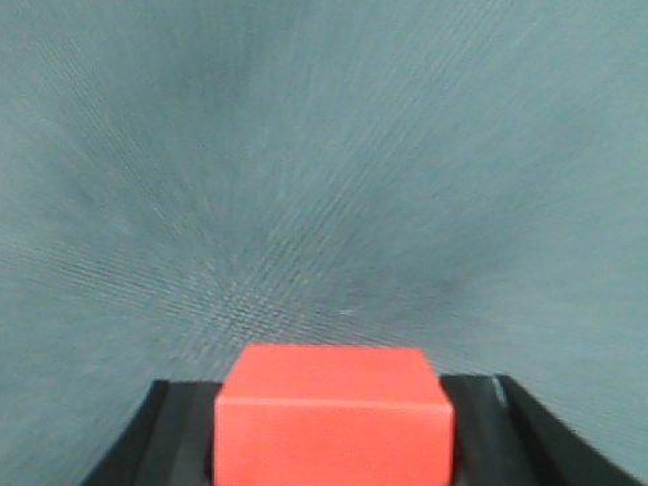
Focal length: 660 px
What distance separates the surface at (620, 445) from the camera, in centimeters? ~18.3 centimeters
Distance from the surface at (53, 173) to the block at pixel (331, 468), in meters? ~0.124 meters
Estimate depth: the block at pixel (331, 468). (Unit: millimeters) ~94 millimeters
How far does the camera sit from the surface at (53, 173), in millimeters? ~180 millimeters
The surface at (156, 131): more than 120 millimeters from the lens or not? yes
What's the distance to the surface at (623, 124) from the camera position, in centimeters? ~19.7 centimeters
